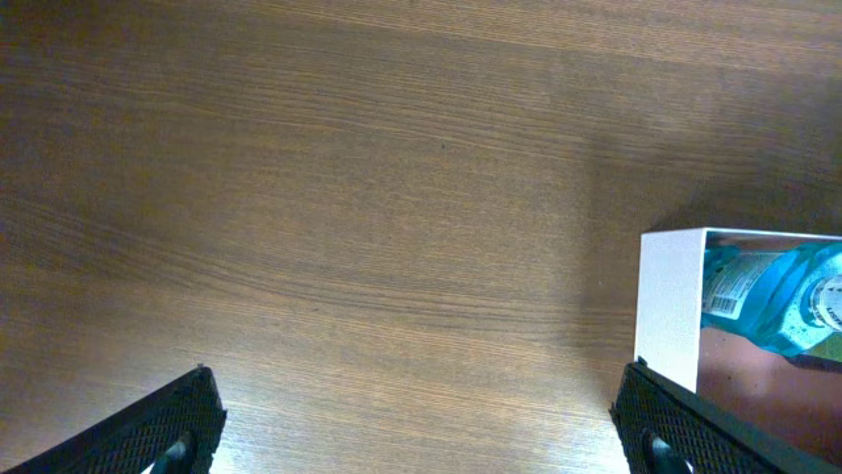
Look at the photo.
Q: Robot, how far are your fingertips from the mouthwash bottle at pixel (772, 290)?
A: About 11.4 in straight-line.
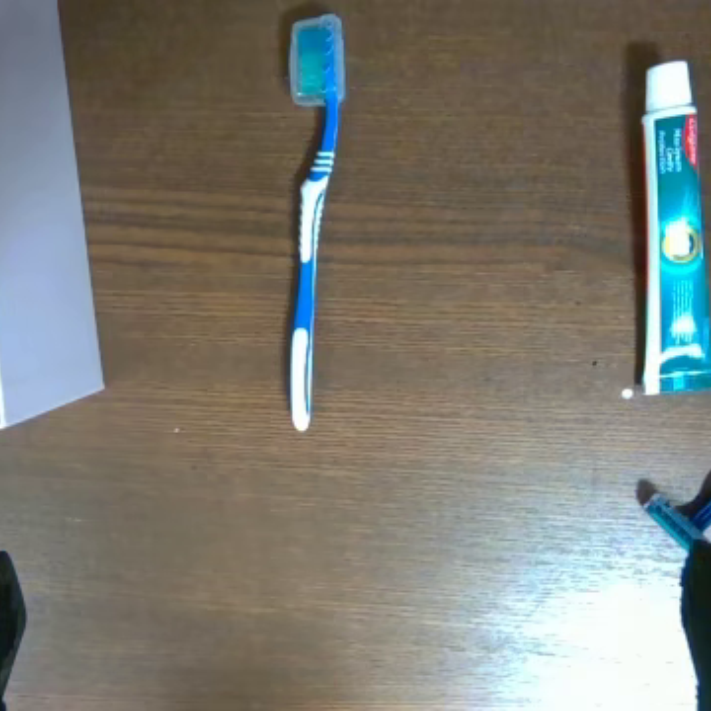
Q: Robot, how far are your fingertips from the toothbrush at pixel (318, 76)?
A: About 9.9 in straight-line.
